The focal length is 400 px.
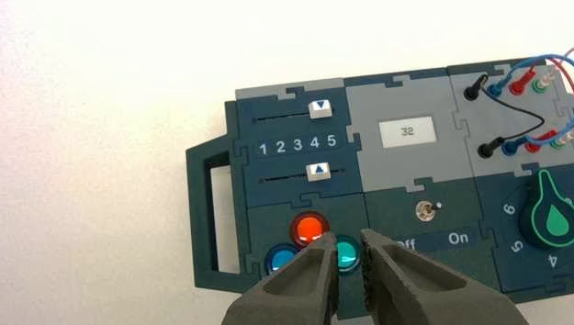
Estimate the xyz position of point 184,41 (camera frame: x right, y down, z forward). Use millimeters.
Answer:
(-116, -138, 472)

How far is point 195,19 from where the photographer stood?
0.48 metres

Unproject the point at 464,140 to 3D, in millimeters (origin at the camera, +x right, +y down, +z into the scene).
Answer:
(159, -20, 345)

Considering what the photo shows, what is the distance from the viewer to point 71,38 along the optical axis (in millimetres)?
477

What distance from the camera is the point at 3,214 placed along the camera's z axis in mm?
423

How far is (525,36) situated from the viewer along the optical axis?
1.524ft

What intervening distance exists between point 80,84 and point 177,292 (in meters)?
0.25

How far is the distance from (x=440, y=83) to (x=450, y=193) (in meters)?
0.10

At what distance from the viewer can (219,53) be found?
468mm

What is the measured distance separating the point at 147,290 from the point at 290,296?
353 mm

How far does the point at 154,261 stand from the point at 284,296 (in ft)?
1.15

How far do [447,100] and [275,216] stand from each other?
18.9 cm

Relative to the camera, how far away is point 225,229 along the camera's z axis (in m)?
0.40

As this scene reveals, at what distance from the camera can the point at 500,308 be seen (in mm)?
74

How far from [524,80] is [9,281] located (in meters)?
0.53

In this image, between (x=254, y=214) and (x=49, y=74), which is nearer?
(x=254, y=214)

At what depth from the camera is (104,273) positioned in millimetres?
403

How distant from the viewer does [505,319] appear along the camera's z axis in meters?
0.07

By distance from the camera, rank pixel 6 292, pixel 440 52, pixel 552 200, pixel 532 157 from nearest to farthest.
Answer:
pixel 552 200 → pixel 532 157 → pixel 6 292 → pixel 440 52

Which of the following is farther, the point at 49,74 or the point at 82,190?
the point at 49,74

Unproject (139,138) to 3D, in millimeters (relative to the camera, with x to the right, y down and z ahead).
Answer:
(-156, -26, 441)

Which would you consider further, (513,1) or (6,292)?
(513,1)

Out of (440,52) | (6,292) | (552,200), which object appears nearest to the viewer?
(552,200)
